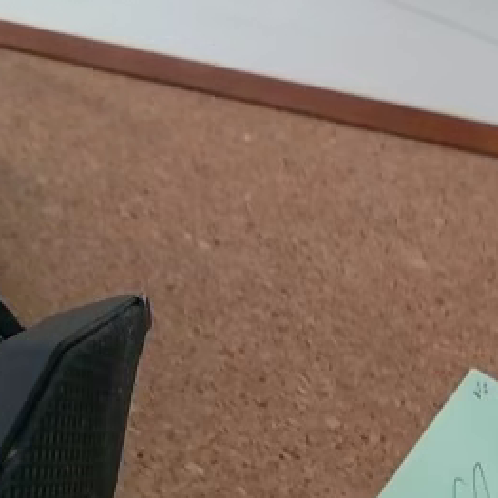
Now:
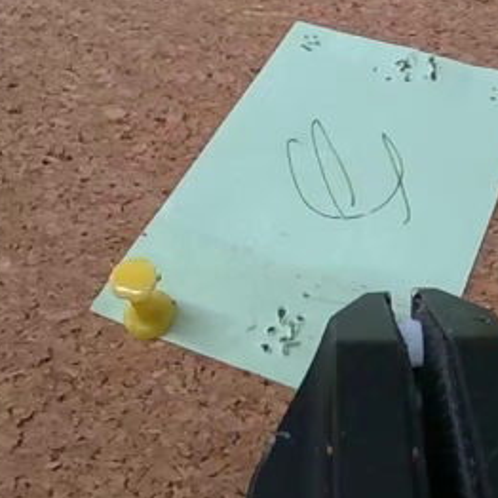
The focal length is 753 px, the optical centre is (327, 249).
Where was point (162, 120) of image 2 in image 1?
[365, 438]
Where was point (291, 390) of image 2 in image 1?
out of view
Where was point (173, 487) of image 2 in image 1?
out of view
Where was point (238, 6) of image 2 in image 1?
[430, 339]
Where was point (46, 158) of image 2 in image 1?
[282, 453]
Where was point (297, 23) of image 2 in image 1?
[472, 369]
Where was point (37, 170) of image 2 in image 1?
[275, 462]
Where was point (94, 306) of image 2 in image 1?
out of view
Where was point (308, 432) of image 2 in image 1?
on the gripper
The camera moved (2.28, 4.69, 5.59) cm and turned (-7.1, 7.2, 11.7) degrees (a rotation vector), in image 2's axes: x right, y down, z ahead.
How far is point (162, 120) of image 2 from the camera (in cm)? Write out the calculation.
Same point in image 1: (365, 438)
Lens distortion: small
With the camera's turn undone = (365, 438) rotated by (7.1, -7.2, -11.7) degrees = (298, 340)
Disparity in y = 340 - 120 = 220 px
Pixels from centre = 340 - 249 = 91 px
Depth = (focal length × move down - pixels from centre × move ahead) / disparity = (753 × 4.69 - 91 × 5.59) / 220 = (3531.57 - 508.69) / 220 = 3022.88 / 220 = 13.7 cm
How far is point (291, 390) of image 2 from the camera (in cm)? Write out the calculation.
Same point in image 1: out of view, so can't triangulate
Depth ≈ 10.3 cm
